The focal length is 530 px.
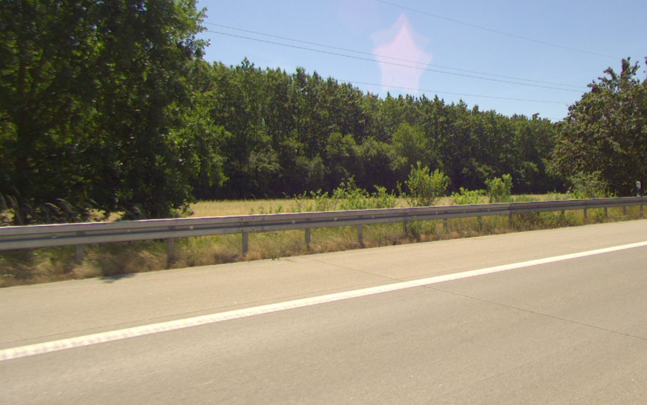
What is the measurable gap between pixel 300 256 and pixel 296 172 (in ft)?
219

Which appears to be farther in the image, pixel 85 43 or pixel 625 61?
pixel 625 61

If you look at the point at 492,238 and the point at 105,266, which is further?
the point at 492,238

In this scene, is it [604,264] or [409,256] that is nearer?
[604,264]

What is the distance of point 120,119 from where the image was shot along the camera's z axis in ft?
50.2

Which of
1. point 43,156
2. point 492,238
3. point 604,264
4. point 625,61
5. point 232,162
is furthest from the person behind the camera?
point 232,162

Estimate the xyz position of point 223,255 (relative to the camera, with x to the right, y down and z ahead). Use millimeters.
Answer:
(-1700, 872, 9558)

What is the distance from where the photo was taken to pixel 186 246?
969 cm

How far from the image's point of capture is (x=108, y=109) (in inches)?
596

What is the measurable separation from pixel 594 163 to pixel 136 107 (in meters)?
25.1

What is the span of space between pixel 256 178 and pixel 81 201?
6038 centimetres

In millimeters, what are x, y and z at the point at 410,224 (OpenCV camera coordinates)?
(2036, 475, 12222)

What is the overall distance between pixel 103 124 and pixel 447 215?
380 inches

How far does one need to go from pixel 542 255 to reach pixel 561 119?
1055 inches

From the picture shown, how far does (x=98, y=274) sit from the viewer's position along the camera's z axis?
8140 mm

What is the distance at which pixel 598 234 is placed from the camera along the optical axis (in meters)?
12.2

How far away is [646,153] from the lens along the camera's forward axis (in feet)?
89.7

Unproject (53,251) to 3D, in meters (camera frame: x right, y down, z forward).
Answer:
(-4.11, 0.70, 8.83)

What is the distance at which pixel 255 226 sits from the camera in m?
10.0

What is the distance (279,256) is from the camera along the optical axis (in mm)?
9445

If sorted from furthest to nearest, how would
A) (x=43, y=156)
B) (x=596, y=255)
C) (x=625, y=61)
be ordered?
1. (x=625, y=61)
2. (x=43, y=156)
3. (x=596, y=255)

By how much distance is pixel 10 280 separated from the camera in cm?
769

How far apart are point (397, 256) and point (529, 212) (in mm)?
7623
